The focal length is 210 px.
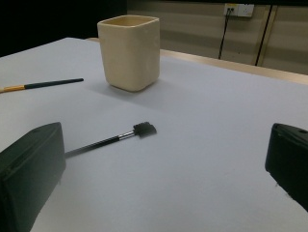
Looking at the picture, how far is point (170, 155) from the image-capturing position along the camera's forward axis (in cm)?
24.2

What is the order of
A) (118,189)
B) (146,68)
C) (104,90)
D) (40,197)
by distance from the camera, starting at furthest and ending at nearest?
(104,90), (146,68), (118,189), (40,197)

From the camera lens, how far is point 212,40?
148.6 cm

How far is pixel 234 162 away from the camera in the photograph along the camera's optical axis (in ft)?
0.76

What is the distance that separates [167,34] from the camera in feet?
5.36

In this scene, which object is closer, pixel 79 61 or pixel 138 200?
pixel 138 200

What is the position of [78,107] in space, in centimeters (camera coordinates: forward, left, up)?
(33.0, 12.1, 1.3)

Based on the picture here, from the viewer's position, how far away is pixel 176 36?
1.60m

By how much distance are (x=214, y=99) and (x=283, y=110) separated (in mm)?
99

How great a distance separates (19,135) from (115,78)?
0.17 metres

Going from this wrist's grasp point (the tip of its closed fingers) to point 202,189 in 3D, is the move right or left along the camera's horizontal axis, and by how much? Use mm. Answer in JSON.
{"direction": "right", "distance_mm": 43}

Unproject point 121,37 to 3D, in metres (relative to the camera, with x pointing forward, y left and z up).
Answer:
(0.309, 0.048, 0.117)

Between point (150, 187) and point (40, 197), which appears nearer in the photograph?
point (40, 197)

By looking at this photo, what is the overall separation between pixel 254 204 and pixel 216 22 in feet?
4.76

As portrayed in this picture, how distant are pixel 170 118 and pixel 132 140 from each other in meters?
0.07

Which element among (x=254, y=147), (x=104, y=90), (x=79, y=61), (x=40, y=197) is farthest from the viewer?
(x=79, y=61)

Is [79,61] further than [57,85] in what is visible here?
Yes

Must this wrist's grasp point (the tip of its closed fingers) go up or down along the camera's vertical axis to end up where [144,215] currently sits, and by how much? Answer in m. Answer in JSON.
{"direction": "down", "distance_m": 0.081}

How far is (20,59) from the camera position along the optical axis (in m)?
0.53

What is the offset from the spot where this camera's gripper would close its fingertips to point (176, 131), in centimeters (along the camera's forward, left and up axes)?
(16.6, -2.5, -1.4)

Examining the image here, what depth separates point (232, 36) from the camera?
1414 millimetres

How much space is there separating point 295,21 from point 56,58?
1.34 m

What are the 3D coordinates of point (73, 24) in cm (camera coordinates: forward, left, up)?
(106.9, 42.0, 47.5)

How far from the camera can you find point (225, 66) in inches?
19.73

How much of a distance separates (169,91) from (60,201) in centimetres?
24.2

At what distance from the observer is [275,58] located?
137.6cm

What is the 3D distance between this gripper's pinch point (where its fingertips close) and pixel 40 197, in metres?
0.07
